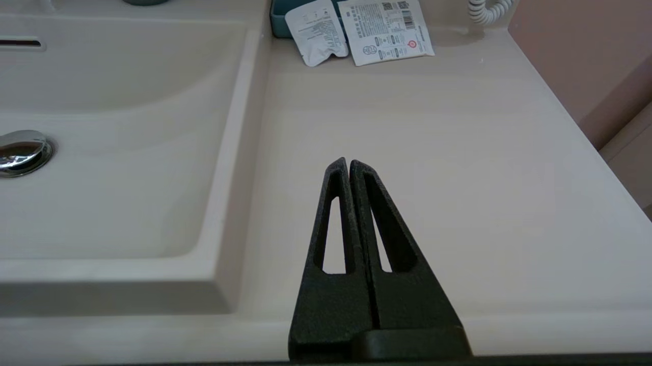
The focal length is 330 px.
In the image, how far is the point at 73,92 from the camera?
1.412ft

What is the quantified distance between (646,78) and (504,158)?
1.847ft

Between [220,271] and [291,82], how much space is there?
27.3cm

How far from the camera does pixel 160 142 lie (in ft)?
1.331

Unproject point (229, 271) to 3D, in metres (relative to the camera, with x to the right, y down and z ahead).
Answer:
(-0.070, 0.063, 0.236)

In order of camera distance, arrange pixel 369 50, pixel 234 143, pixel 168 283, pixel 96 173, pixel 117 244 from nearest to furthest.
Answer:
pixel 168 283 → pixel 234 143 → pixel 117 244 → pixel 96 173 → pixel 369 50

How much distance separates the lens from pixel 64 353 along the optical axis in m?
0.226

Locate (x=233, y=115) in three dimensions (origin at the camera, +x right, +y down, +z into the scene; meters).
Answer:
(-0.086, -0.064, 0.298)

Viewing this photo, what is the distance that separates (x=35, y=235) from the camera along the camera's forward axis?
0.336 m

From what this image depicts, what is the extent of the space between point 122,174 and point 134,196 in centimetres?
4.3

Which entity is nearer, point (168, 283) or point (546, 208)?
point (168, 283)

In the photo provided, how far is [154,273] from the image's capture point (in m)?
0.206

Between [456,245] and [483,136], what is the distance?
0.150 m

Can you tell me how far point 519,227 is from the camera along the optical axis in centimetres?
29.4

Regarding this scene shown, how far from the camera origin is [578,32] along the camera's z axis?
552mm

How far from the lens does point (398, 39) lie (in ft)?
1.469

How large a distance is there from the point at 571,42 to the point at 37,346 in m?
0.813

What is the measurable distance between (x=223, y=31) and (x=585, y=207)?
0.441 meters

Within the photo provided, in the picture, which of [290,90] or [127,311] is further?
[290,90]

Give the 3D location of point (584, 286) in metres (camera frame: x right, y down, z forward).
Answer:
(0.212, 0.083, 0.262)

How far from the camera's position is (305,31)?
0.436 m

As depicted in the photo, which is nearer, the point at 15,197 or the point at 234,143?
the point at 234,143

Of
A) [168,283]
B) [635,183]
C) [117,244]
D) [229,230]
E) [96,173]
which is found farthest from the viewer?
[635,183]
